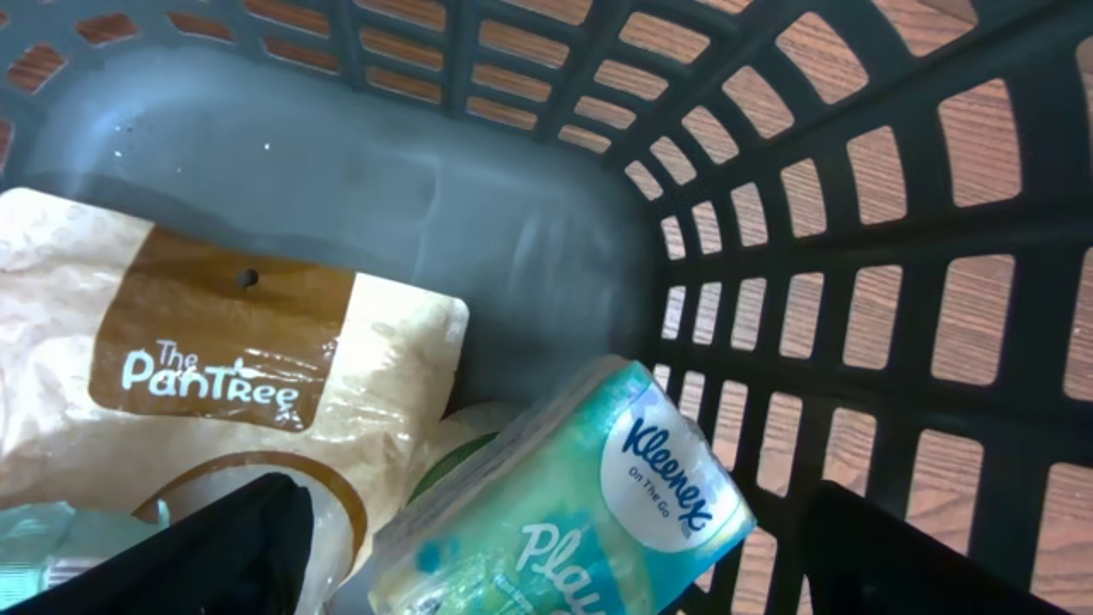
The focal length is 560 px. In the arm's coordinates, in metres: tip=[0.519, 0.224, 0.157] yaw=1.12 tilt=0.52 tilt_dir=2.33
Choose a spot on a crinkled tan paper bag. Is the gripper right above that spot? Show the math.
Crinkled tan paper bag: pixel (204, 376)
Where the gripper would land: (535, 494)
Error right in the image ~ -0.093 m
Error up in the image ~ 0.013 m
Image right, in the arm's axes = (cos(yaw), sin(yaw)) = (cos(1.12), sin(1.12)) = (0.436, 0.900)
Image up, in the arm's axes = (-sin(yaw), cos(yaw)) = (-0.900, 0.436)
Move = error right * image right + error up * image up = -0.093 * (0.436, 0.900) + 0.013 * (-0.900, 0.436) = (-0.052, -0.078) m
New position = tip + move = (0.519, 0.224) + (-0.052, -0.078) = (0.467, 0.146) m
Distance to move = sqrt((-0.052)**2 + (-0.078)**2) = 0.094 m
Lined up (within 0.02 m)? 0.094 >= 0.02, so no
